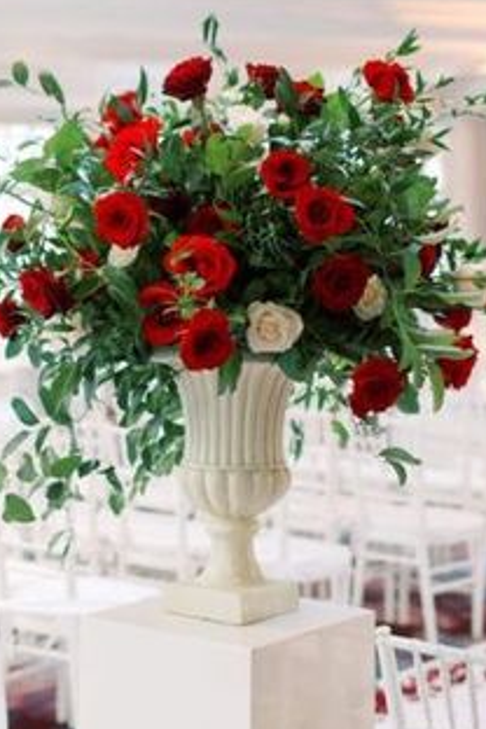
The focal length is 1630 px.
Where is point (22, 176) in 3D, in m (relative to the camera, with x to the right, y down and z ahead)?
(-0.32, -0.27, 2.33)

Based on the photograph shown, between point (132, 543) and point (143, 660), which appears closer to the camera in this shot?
point (143, 660)

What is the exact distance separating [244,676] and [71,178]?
2.44 ft

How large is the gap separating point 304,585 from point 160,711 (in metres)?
4.26

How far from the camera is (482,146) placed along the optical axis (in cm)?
1504

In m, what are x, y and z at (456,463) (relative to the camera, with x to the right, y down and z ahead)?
(1.07, 0.49, 8.21)

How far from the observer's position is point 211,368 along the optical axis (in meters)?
2.17

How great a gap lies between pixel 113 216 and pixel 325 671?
2.47 feet

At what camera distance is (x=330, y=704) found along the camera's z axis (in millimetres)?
2431

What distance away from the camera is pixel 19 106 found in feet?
55.7

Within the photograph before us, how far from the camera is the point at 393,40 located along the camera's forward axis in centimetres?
1057

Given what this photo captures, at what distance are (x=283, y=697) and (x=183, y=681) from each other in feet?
0.47

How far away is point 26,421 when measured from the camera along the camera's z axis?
7.61 ft

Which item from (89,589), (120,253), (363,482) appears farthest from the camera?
(363,482)

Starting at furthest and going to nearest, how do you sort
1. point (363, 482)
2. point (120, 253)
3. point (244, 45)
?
point (244, 45), point (363, 482), point (120, 253)

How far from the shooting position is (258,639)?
2310mm

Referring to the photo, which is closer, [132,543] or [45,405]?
[45,405]

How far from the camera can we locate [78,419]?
2.48 metres

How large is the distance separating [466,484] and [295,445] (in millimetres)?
4630

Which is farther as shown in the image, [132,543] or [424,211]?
[132,543]

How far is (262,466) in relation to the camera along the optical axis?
241 cm

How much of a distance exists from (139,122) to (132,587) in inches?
126

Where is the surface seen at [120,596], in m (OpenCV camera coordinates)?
(-0.39, 0.73, 5.18)
